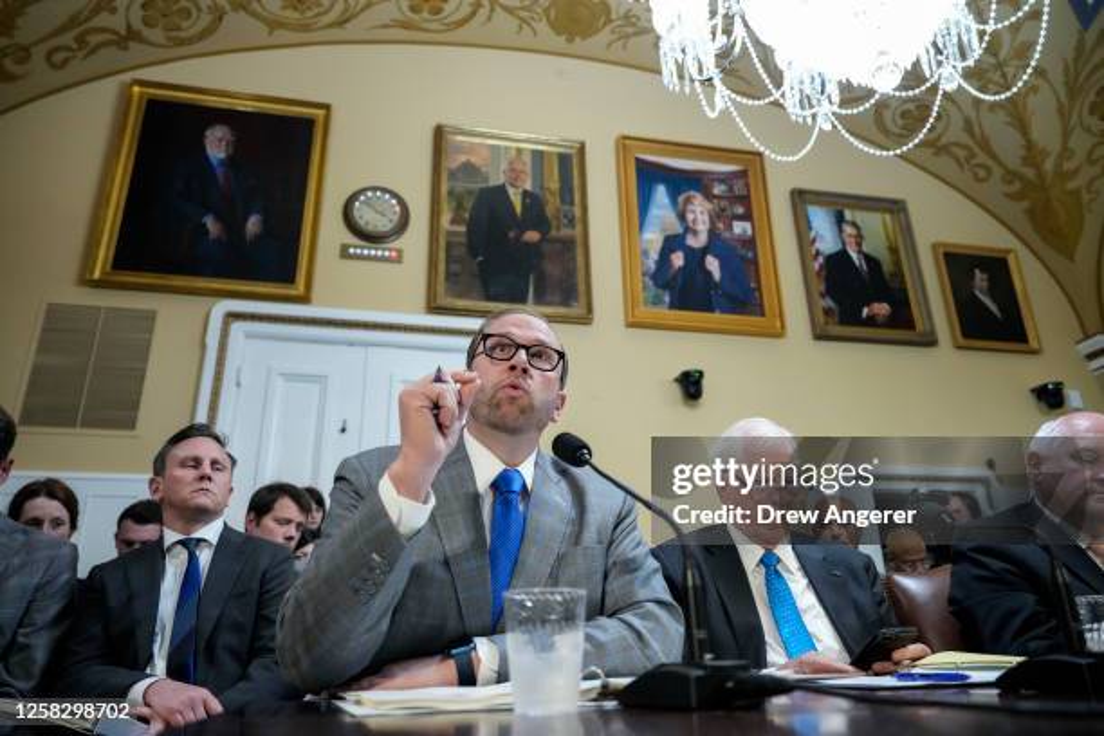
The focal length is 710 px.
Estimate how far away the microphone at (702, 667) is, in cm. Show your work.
Opposite edges: (559, 432), (743, 706)
Actual span across the view ≈ 40.0 cm
Span in the image = √((743 - 559)² + (706 - 432)²) = 330 px
Distance from the camera = focal length × actual span / span in the image = 710 × 40.0 / 330 = 86.1 cm
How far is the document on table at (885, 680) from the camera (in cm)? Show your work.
Opposite edges: (794, 683), (1001, 674)
Actual span across the view ≈ 33.1 cm
Span in the image = √((1001 - 794)² + (683 - 674)²) = 207 px
Distance from the camera = focal length × actual span / span in the image = 710 × 33.1 / 207 = 113.5 cm
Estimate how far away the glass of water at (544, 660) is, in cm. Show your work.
Opposite edges: (544, 587), (544, 715)
Actual span across the view ≈ 15.9 cm
Span in the image = 715 - 587 = 128 px
Distance from the camera = focal length × actual span / span in the image = 710 × 15.9 / 128 = 88.2 cm
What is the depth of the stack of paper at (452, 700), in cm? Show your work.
Opposite edges: (336, 707), (600, 692)
Actual span across the view ≈ 33.7 cm
Span in the image = √((600 - 336)² + (707 - 692)²) = 264 px
Distance from the camera = focal length × actual span / span in the image = 710 × 33.7 / 264 = 90.6 cm
